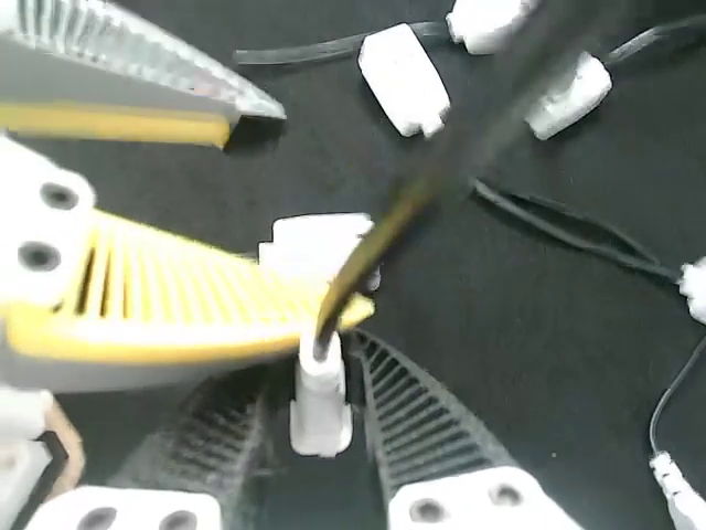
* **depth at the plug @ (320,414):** 11 cm
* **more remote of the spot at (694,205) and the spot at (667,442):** The spot at (694,205)
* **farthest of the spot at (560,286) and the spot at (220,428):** The spot at (560,286)
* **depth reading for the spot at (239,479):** 8 cm
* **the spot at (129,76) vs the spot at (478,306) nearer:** The spot at (129,76)
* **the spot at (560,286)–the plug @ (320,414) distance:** 18 cm
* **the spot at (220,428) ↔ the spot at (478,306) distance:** 17 cm
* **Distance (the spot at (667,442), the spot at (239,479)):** 22 cm
